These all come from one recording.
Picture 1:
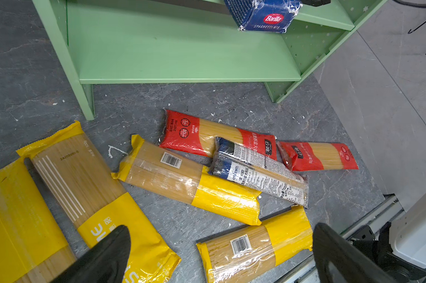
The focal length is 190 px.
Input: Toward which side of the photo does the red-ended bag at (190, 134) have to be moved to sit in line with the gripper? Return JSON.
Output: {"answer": "right"}
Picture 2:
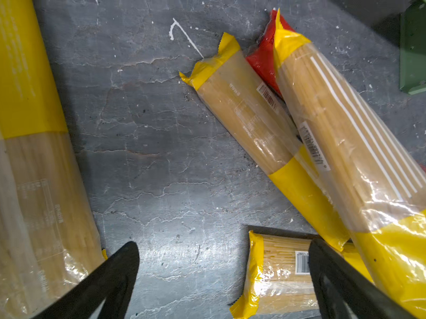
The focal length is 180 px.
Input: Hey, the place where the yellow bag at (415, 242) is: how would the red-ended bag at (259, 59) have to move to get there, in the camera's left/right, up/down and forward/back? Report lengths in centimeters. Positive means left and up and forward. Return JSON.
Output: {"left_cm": -9.7, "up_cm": -17.1, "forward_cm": -9.2}
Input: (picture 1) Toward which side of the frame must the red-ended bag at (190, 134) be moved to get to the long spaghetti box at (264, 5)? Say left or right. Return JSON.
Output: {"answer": "right"}
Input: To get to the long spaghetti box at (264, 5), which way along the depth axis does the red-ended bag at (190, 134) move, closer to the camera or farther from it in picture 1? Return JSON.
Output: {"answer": "closer"}
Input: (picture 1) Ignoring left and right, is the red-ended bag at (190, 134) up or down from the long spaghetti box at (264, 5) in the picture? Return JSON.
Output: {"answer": "down"}
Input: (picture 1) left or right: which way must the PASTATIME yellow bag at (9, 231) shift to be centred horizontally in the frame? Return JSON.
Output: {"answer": "right"}
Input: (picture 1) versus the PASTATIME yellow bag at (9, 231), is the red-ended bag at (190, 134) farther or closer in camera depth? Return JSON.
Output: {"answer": "farther"}
